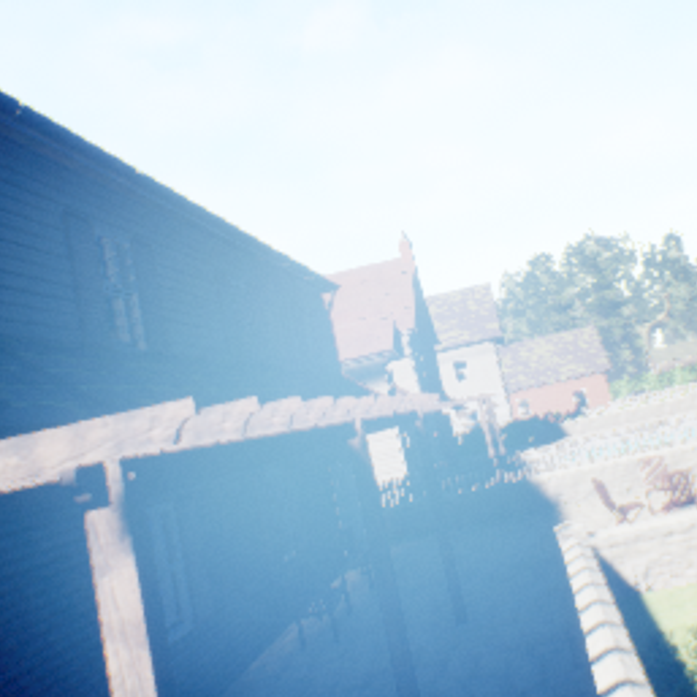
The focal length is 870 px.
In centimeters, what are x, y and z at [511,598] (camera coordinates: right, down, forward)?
(251, 371, 1333)

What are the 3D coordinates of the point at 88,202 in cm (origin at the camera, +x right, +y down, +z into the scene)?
(-319, -186, 1091)

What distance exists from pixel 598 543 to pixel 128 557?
10.1 metres

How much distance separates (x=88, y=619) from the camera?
9.08 meters

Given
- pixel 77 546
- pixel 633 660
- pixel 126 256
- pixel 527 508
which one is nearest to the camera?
pixel 633 660

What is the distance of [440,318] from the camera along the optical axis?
61982mm

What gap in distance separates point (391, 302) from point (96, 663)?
1374 inches

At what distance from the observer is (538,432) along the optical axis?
49.4m

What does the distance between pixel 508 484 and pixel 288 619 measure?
881cm

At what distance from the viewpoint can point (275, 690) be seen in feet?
37.4

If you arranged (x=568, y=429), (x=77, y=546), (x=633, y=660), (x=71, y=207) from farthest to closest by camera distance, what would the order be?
(x=568, y=429)
(x=71, y=207)
(x=77, y=546)
(x=633, y=660)

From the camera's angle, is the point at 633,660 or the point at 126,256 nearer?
the point at 633,660

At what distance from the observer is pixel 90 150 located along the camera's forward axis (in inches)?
405

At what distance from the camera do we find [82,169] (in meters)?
10.8

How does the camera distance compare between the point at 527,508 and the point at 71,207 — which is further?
the point at 527,508

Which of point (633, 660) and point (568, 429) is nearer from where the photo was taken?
point (633, 660)

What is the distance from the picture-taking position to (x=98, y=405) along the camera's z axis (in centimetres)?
786

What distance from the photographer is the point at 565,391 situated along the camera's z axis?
76838 millimetres

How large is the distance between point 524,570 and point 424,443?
3938 millimetres

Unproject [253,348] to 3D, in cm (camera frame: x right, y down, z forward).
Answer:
(-172, -6, 1656)

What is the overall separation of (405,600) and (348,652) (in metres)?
2.71

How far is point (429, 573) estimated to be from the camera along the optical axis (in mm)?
16883

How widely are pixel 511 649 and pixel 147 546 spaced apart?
8277 mm
